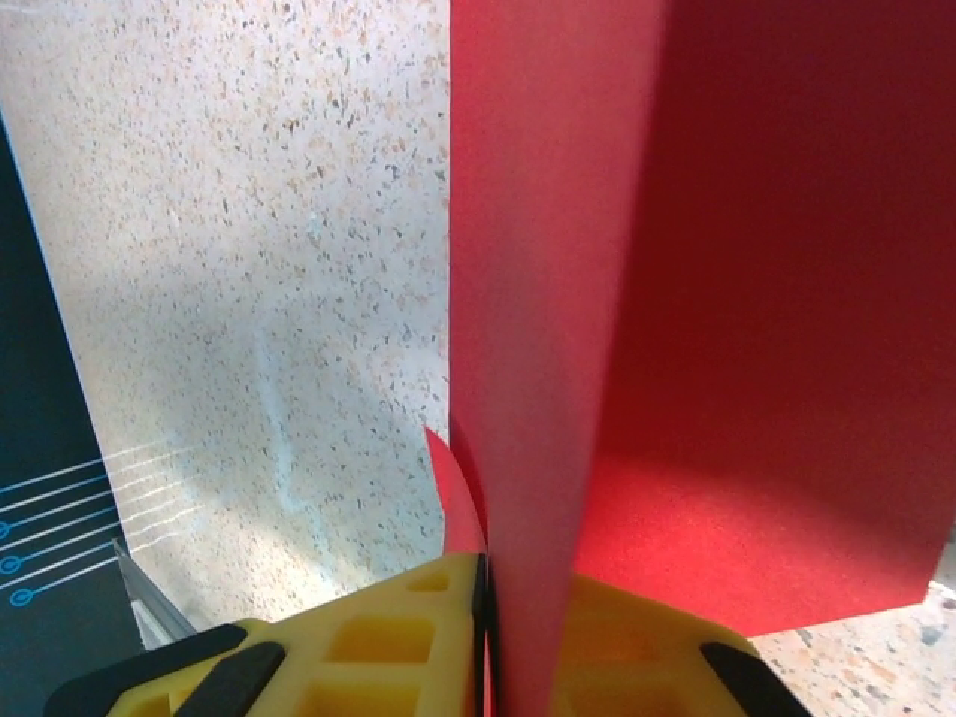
What vertical correction in the tool frame aligns the tool tip with the red paper located at (x=749, y=299)? A rough figure will do. Don't use digits. four centimetres up
Which way is the red paper located at (x=749, y=299) from the gripper, left or right? right
